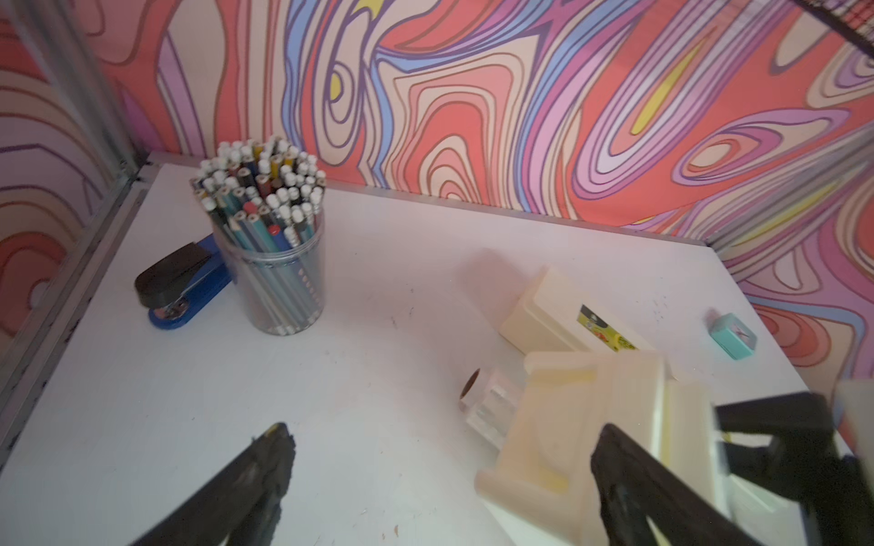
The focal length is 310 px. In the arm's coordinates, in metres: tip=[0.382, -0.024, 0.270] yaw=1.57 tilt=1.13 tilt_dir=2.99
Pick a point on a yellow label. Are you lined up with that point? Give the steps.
Yellow label: at (602, 331)
Spot straight below the gripper: (353, 487)
Error right in the picture ≈ 0.283 m
Error up in the picture ≈ 0.159 m
Picture right, in the arm's axes = (cos(yaw), sin(yaw)) = (cos(1.57), sin(1.57)) = (0.001, 1.000)
Picture up, in the arm's axes = (-sin(yaw), cos(yaw)) = (-1.000, 0.001)
Move = error right × picture right + error up × picture up = 0.283 × (0.001, 1.000) + 0.159 × (-1.000, 0.001) = (-0.159, 0.283) m
New position = tip + move = (0.382, -0.024) + (-0.159, 0.283) = (0.223, 0.259) m
Distance to move = √((-0.159)² + 0.283²) = 0.325 m
Lined up (within 0.02 m)? 0.325 ≥ 0.02, so no
